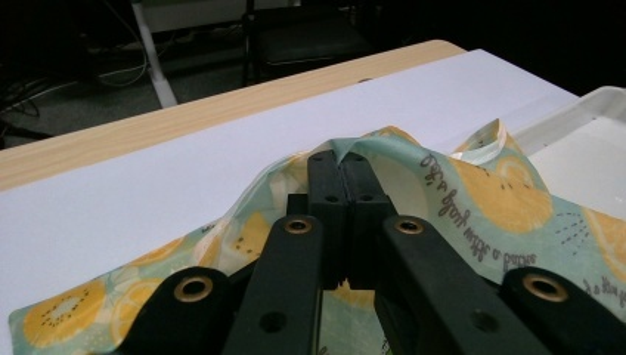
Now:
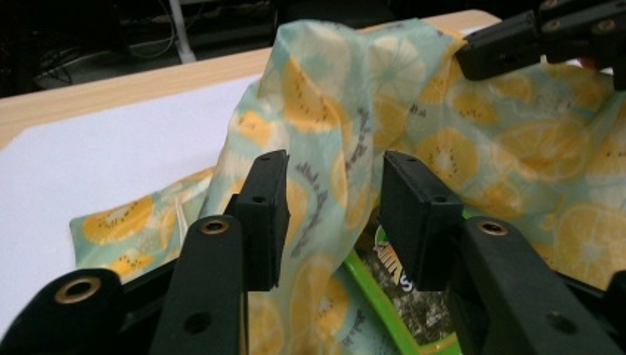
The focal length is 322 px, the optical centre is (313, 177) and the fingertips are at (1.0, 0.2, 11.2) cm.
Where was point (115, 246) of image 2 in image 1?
[59, 349]
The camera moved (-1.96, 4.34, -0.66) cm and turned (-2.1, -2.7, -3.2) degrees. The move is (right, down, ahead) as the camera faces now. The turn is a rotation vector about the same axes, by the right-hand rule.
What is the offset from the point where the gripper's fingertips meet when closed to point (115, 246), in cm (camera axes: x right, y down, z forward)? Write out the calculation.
Match in image 1: (59, 349)
Lens distortion: small
With the camera's turn undone = (59, 349) rotated by (2.1, 2.7, 3.2) degrees = (79, 315)
Parallax in y = 315 - 246 = 69 px
Pixels from centre = 315 - 177 = 138 px
Depth = (focal length · move down - pixels from centre · move ahead) / parallax = (322 · 4.34 - 138 · (-0.66)) / 69 = (1397.48 - (-91.08)) / 69 = 1488.56 / 69 = 21.6 cm
Right of the camera = (x - centre x) · depth / focal length = (115 - 313) · 21.6 / 322 = -13.3 cm
Down from the camera = (y - centre y) · depth / focal length = (246 - 177) · 21.6 / 322 = 4.6 cm
From the fingertips = (right, down, depth) - fingertips = (-13.3, 4.6, 21.6) - (1.0, 0.2, 11.2) = (-14.3, 4.4, 10.4) cm
Is that point where the fingertips would close? no
